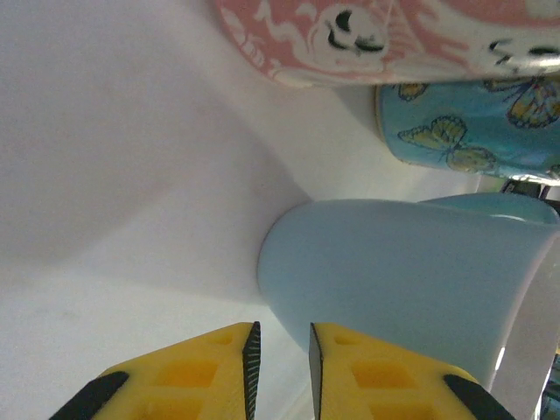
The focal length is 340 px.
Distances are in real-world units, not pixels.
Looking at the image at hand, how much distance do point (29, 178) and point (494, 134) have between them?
0.577 feet

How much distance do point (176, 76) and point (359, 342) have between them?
0.338ft

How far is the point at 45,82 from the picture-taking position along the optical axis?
0.317ft

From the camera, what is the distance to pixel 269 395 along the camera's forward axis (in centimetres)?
18.8

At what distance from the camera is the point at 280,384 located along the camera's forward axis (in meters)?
0.192

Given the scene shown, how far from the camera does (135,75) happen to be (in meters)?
0.111

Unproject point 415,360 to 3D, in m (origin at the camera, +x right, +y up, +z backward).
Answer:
(0.027, -0.030, -0.067)

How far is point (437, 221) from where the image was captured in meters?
0.110

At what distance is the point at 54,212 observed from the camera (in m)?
0.105

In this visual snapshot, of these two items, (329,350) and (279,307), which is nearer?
(329,350)

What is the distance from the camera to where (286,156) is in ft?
0.527

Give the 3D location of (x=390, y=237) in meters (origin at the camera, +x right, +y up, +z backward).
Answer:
(0.037, -0.009, -0.113)

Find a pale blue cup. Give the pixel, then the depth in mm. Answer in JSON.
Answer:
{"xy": [399, 280], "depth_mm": 103}

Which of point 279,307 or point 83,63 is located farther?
point 279,307

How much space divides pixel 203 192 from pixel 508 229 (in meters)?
0.104

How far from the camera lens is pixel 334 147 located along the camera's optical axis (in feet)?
0.593

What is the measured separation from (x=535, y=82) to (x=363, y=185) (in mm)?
94

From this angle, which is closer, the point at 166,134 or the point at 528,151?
the point at 166,134
